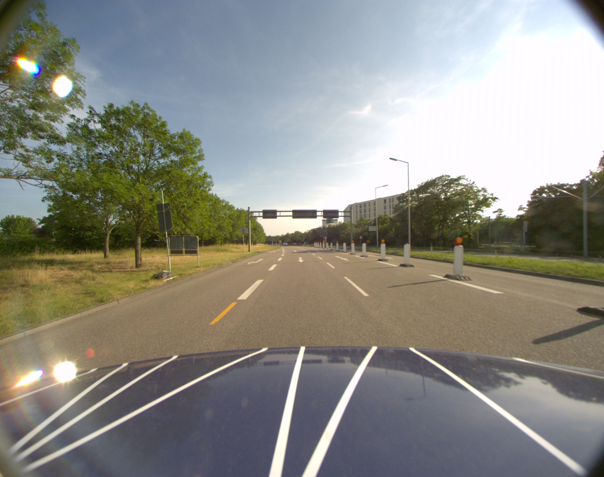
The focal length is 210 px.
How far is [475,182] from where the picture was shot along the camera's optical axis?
32160 millimetres

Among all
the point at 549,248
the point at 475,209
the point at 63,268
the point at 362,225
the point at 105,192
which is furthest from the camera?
the point at 362,225

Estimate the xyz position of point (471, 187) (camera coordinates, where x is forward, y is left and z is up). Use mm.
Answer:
(32280, -25662, 8105)

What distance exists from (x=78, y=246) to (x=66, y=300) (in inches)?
1138

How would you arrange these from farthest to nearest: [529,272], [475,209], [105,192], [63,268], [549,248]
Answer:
[549,248] → [475,209] → [63,268] → [529,272] → [105,192]

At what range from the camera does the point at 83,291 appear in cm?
803

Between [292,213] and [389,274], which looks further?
[292,213]

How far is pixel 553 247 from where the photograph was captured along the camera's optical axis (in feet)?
106

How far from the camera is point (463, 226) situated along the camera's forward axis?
3223 cm

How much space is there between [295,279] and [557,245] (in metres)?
44.8

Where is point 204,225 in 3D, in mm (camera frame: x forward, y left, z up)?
(26729, 12379, 1917)

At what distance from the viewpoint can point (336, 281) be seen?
8554 millimetres

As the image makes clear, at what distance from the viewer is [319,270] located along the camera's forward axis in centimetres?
1186

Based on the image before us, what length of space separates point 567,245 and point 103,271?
165 ft

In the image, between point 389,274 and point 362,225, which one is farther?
point 362,225

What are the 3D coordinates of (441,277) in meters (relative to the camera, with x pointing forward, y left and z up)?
(8.70, -5.68, -1.50)

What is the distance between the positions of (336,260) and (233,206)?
34.6 meters

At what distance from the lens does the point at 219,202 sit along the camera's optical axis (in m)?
35.4

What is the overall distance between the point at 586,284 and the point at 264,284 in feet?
34.0

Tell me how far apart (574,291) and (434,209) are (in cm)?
3772

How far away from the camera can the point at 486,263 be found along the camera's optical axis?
10.8 m

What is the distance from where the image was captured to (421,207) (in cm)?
3855
